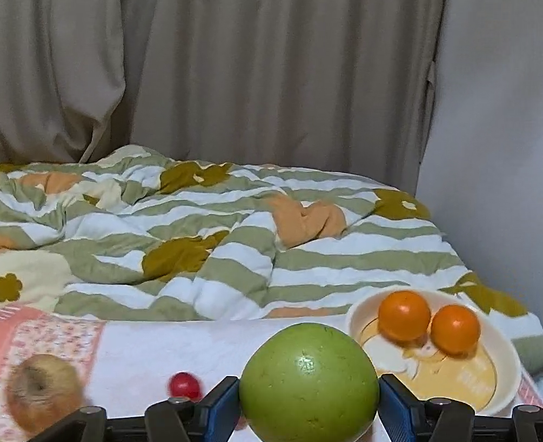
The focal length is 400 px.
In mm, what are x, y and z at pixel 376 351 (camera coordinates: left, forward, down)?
(-110, 399, 136)

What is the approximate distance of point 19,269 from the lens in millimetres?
722

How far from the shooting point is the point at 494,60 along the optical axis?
3.316 feet

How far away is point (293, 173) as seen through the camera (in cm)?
136.3

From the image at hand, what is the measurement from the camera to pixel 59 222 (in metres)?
0.925

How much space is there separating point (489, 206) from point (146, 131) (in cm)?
117.8

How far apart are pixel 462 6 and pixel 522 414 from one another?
1440 millimetres

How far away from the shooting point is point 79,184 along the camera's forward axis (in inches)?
42.88

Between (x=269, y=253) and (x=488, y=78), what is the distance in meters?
0.843

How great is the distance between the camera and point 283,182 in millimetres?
1295

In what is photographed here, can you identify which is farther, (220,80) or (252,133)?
(252,133)

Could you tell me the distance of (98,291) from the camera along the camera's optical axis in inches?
29.00

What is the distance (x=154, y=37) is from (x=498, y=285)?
1.329 metres

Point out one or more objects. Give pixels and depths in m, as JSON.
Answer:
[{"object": "green apple", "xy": [309, 391], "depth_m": 0.119}, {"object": "white cloth", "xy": [161, 349], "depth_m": 0.386}, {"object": "tan fruit", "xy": [42, 393], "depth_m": 0.259}]

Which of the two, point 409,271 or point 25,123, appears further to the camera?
point 25,123

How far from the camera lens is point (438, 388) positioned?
35.7 centimetres

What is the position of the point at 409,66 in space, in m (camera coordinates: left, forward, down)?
(-0.495, 1.378, -0.596)

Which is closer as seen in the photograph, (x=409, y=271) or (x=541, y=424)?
(x=541, y=424)
